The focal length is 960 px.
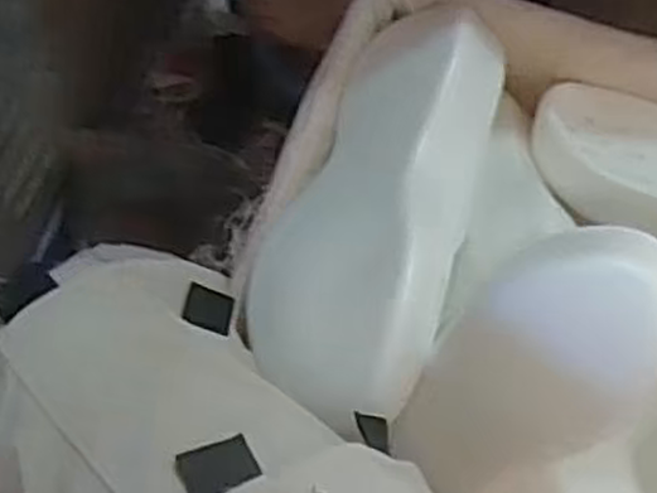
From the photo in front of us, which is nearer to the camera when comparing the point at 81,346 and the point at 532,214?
the point at 81,346

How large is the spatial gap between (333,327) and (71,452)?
6.37 inches

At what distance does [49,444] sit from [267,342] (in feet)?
0.52

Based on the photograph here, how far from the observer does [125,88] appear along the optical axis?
1.07 metres

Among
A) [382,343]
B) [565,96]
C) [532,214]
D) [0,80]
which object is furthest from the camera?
[0,80]

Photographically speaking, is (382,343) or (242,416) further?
(382,343)

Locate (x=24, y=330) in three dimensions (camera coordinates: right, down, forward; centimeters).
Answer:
(-14.5, 4.0, 46.6)

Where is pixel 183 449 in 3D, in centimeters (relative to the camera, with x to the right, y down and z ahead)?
(-6.1, 8.6, 41.4)

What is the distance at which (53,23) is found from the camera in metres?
0.92

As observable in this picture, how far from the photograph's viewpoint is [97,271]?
0.51 meters

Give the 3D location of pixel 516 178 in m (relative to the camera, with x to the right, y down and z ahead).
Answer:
(0.128, -0.046, 0.641)

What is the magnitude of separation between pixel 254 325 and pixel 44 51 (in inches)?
18.86

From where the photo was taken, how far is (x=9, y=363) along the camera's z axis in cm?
45.6

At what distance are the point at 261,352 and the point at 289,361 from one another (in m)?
0.02

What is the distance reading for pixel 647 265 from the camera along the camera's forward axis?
0.44 metres

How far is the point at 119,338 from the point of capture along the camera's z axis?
461 millimetres

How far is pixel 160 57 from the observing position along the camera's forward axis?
1.11m

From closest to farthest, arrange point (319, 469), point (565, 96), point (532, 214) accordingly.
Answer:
point (319, 469) → point (532, 214) → point (565, 96)

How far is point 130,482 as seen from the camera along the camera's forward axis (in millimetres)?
411

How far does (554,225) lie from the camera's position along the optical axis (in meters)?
0.57

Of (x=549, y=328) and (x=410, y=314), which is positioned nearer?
(x=549, y=328)

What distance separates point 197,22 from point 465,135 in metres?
0.63

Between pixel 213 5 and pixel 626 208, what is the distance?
658mm
